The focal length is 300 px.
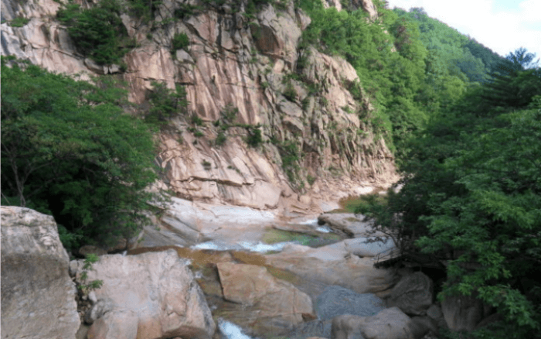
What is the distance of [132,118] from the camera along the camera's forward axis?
16047mm

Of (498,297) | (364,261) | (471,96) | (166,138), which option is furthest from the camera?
(166,138)

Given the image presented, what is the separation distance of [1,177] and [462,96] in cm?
2449

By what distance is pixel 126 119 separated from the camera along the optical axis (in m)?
13.4

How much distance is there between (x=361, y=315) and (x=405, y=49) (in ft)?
173

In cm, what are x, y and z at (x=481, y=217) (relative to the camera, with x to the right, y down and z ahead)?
(429, 98, 614)

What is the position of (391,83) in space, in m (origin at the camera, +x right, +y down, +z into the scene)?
(16.82, -11.99, 42.09)

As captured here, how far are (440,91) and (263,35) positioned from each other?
32613 mm

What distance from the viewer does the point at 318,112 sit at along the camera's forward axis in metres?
30.4

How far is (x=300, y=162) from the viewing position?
28078mm

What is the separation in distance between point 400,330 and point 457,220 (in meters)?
3.29

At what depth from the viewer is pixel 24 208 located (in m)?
7.06

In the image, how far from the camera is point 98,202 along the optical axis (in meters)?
11.0

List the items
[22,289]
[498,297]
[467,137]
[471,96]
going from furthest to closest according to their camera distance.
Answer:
[471,96] → [467,137] → [22,289] → [498,297]

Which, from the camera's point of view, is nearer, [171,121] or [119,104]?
[119,104]

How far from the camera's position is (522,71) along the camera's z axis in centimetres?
1366

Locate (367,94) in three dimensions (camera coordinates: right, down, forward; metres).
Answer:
(12.04, -9.35, 37.56)

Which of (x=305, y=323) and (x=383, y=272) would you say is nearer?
(x=305, y=323)

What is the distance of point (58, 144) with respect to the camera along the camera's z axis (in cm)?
927

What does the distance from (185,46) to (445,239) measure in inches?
974

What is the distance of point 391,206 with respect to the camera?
36.0 feet

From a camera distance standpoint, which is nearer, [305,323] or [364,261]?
[305,323]

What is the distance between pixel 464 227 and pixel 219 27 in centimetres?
2614
